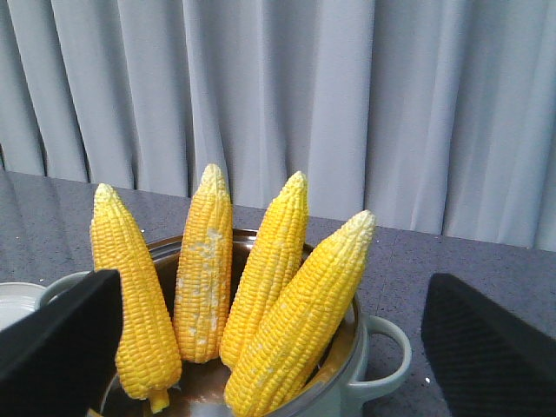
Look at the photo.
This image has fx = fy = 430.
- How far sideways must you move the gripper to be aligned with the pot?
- Close to 3.7 centimetres to the right.
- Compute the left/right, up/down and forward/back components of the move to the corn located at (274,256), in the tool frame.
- It's 0.1 centimetres to the left, 11.3 centimetres down and 22.7 centimetres forward in the gripper's frame.
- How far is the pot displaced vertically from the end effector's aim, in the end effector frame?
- Roughly 13.9 centimetres down.
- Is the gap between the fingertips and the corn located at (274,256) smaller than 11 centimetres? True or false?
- false
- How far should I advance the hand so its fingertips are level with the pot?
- Something like 10.6 centimetres.
